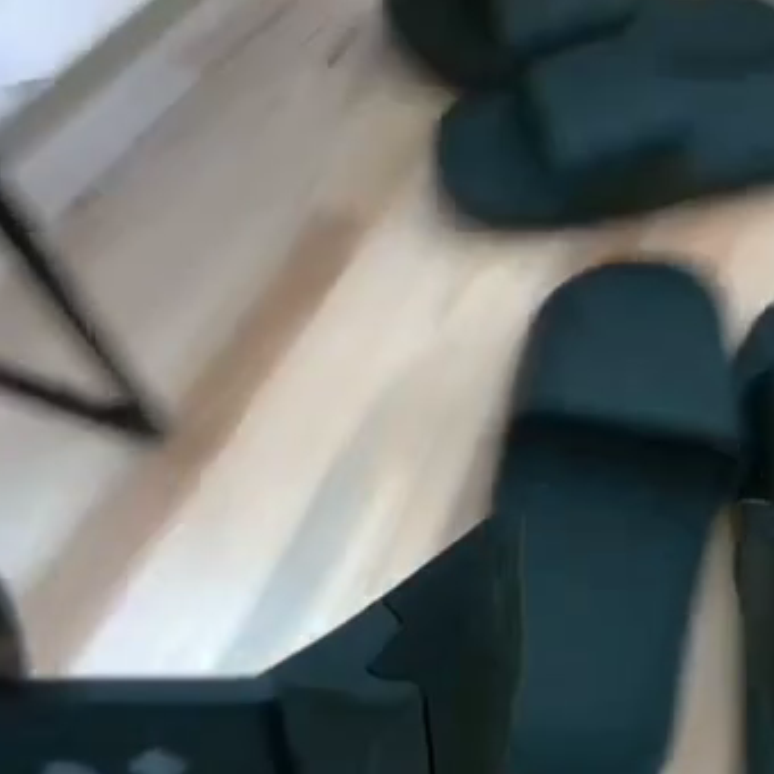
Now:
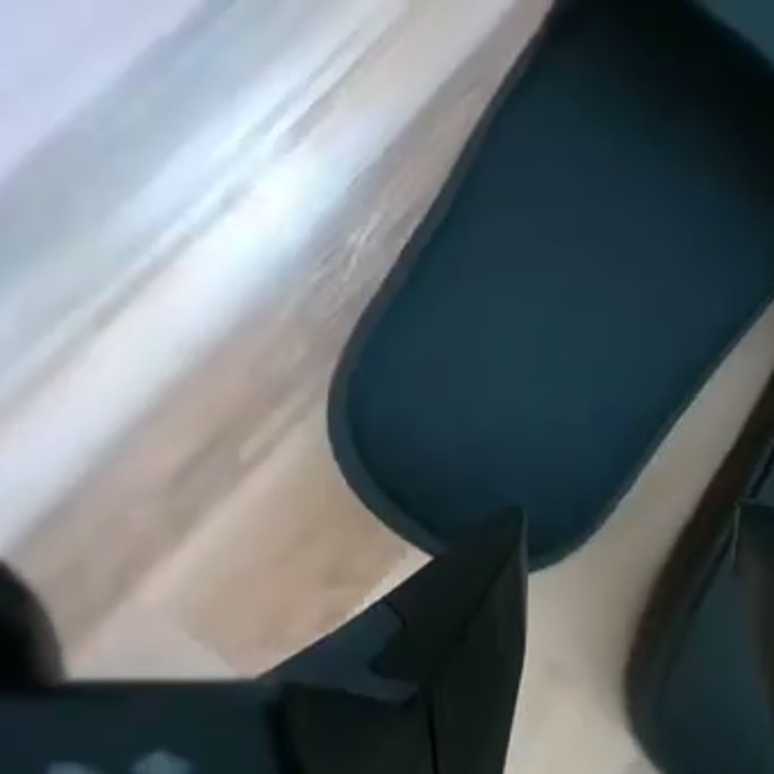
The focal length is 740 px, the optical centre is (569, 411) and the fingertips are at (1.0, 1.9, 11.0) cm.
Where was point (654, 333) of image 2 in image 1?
[643, 592]
